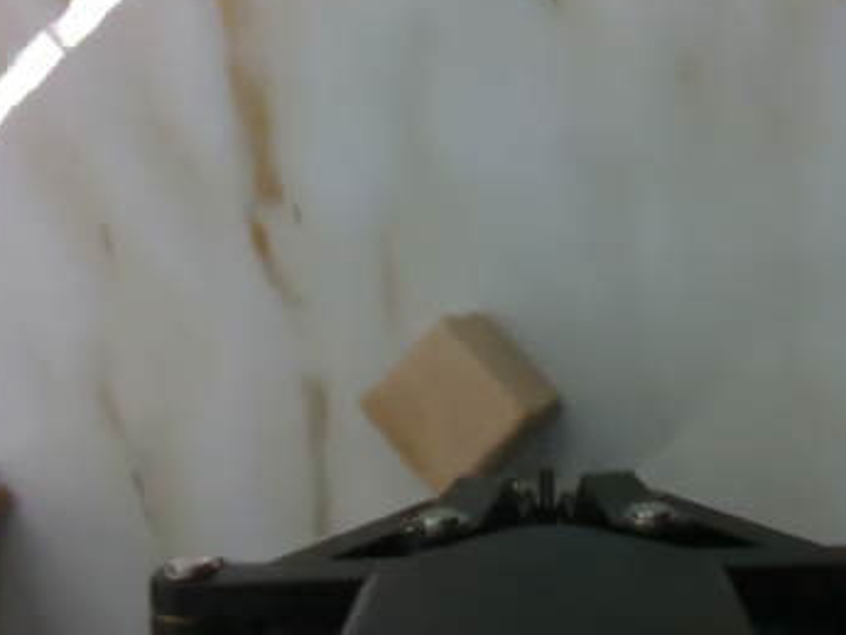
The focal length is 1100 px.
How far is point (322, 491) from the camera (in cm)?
29.5
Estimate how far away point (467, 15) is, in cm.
29.5
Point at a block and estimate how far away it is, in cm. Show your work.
Location: (462, 400)
Opposite edges: (401, 457), (514, 349)
Apparent size = √((514 - 401)² + (457 - 349)²) = 156 px
Physical size ≈ 3.8 cm
Depth = focal length × physical size / apparent size = 1100 × 3.8 / 156 = 26.8 cm
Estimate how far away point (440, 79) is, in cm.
29.5
